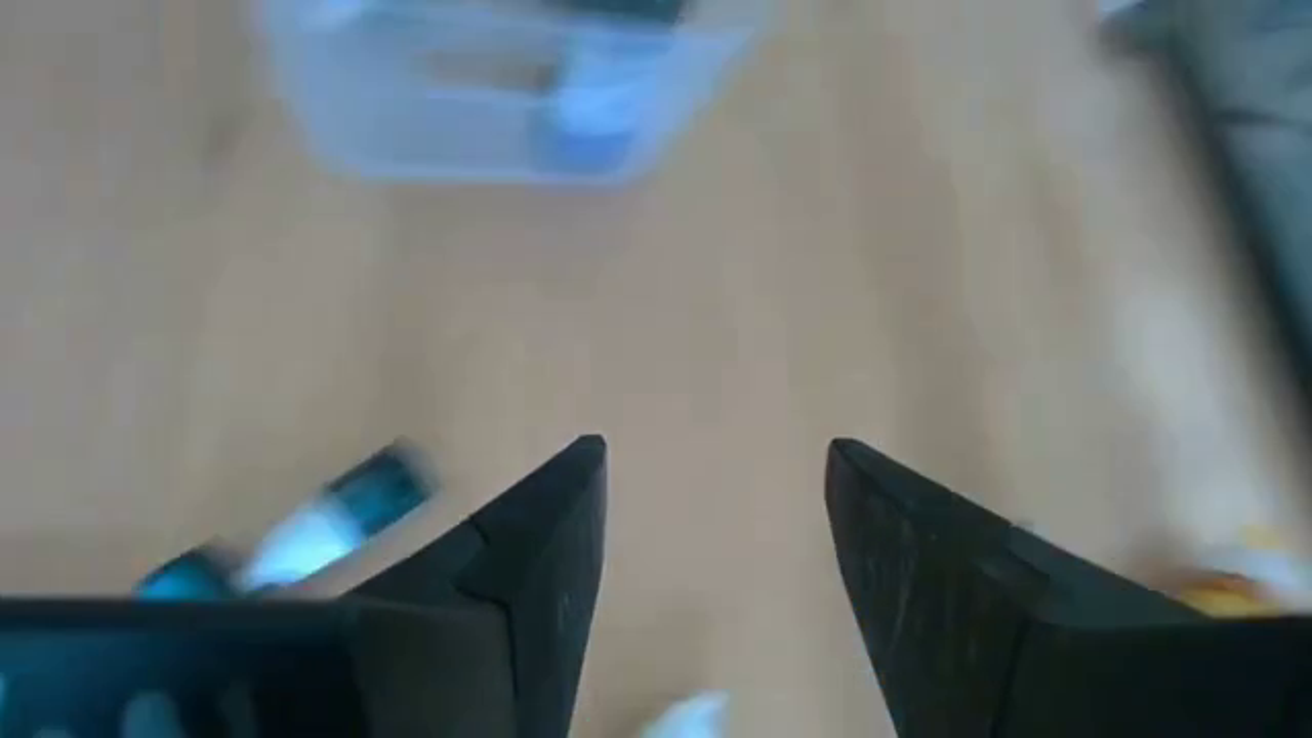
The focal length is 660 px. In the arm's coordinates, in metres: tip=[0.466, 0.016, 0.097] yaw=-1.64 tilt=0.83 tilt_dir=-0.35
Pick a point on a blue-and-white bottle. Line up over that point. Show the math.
Blue-and-white bottle: at (331, 521)
Spot straight below the gripper: (587, 568)
Offset right in the picture ≈ -0.071 m
Offset up in the picture ≈ 0.005 m
Picture right, in the arm's axes = (cos(yaw), sin(yaw)) = (cos(-1.64), sin(-1.64)) = (-0.069, -0.998)
Picture up, in the arm's axes = (-sin(yaw), cos(yaw)) = (0.998, -0.069)
Move = offset right × picture right + offset up × picture up = -0.071 × (-0.069, -0.998) + 0.005 × (0.998, -0.069) = (0.010, 0.071) m
Goal = tip + move = (0.466, 0.016) + (0.010, 0.071) = (0.476, 0.087) m
Length of the move = √(0.010² + 0.071²) = 0.072 m
Already lined up (within 0.02 m)? 0.072 ≥ 0.02, so no
